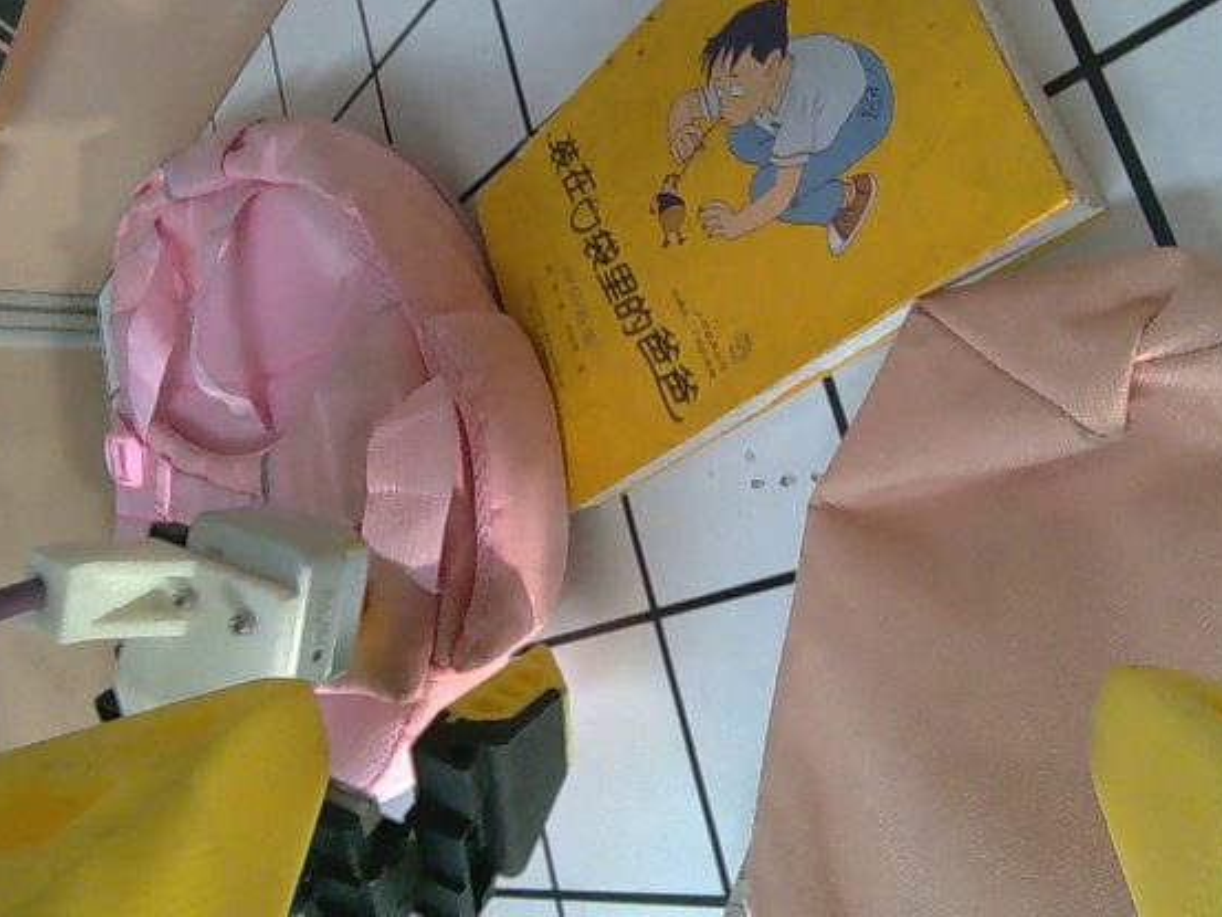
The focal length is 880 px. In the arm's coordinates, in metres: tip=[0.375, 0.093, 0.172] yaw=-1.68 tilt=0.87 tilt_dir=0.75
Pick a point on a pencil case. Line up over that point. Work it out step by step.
Pencil case: at (1081, 522)
Where the gripper would land: (1079, 583)
Gap right in the picture ≈ 0.001 m
Gap up in the picture ≈ 0.011 m
Picture right, in the arm's axes = (cos(yaw), sin(yaw)) = (cos(-1.68), sin(-1.68)) = (-0.109, -0.994)
Picture up, in the arm's axes = (-sin(yaw), cos(yaw)) = (0.994, -0.109)
Move = gap right × picture right + gap up × picture up = 0.001 × (-0.109, -0.994) + 0.011 × (0.994, -0.109) = (0.011, -0.002) m
Goal = tip + move = (0.375, 0.093) + (0.011, -0.002) = (0.386, 0.091) m
Distance to move = √(0.011² + (-0.002)²) = 0.011 m
Lined up already (within 0.02 m)? 0.011 < 0.02, so yes
